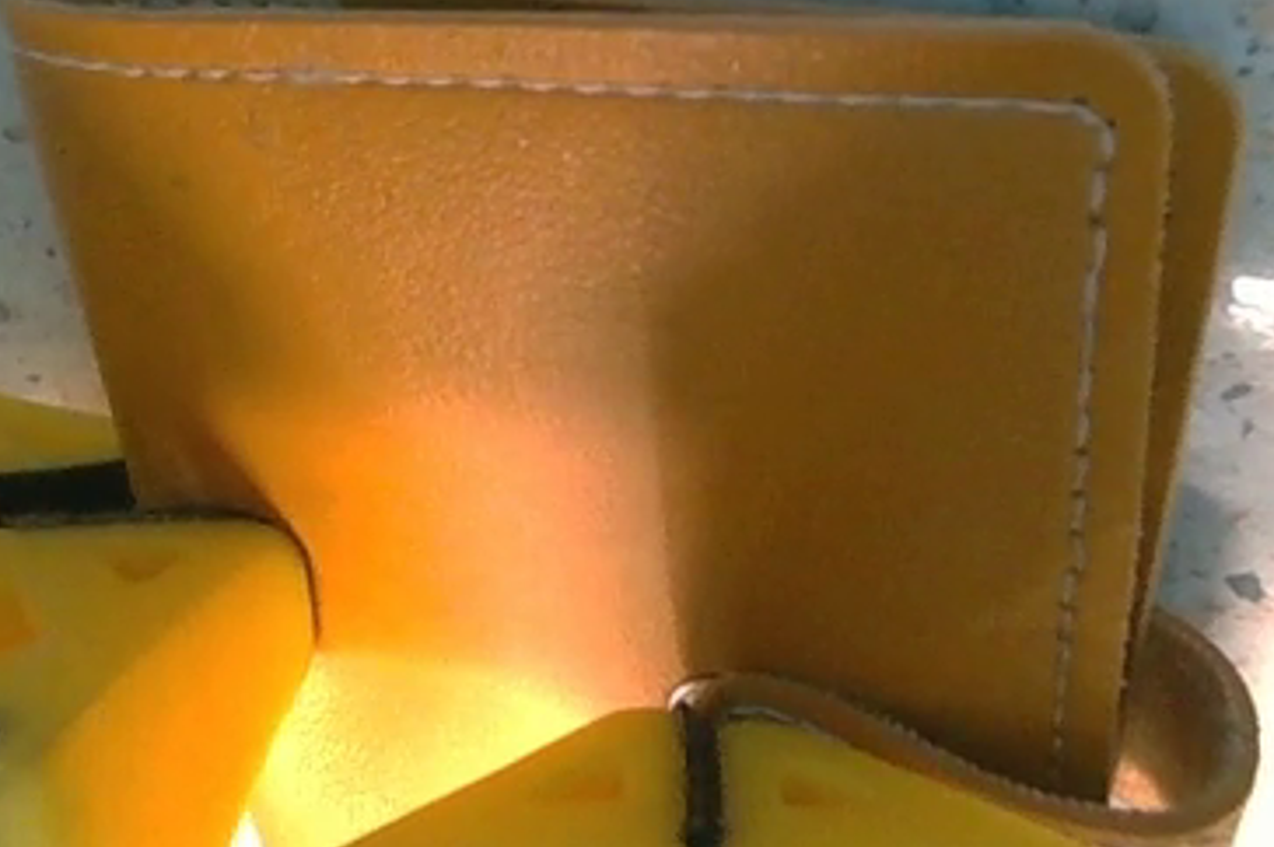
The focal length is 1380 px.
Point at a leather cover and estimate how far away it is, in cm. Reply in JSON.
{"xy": [652, 337], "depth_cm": 8.2}
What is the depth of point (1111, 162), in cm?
6.8
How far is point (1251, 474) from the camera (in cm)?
9.4
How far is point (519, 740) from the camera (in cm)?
10.5
